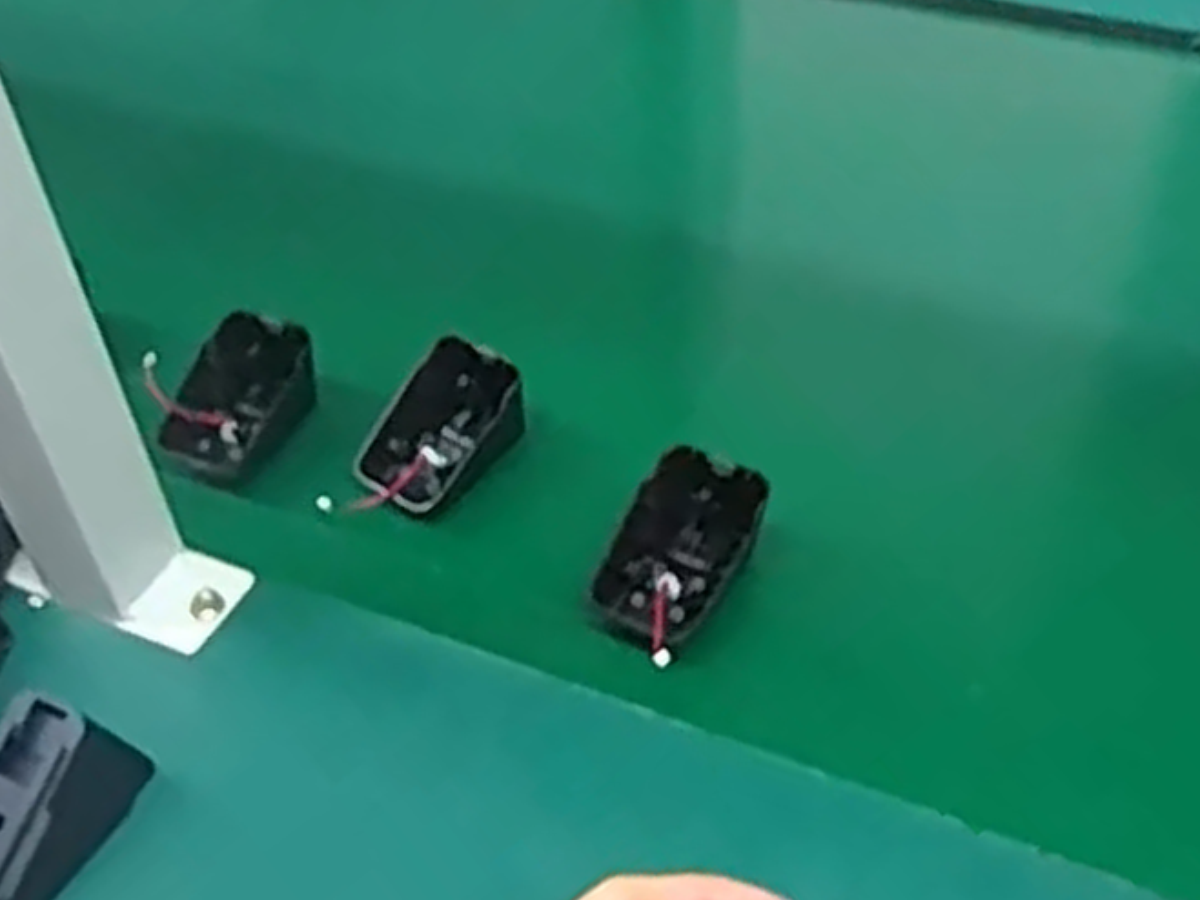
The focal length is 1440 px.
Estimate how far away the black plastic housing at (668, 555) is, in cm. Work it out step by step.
Opposite edges: (749, 468), (651, 658)
Actual size ~ 8.0 cm
Apparent size = sqrt((749 - 651)**2 + (658 - 468)**2) = 214 px
Depth = focal length * actual size / apparent size = 1440 * 8.0 / 214 = 53.8 cm
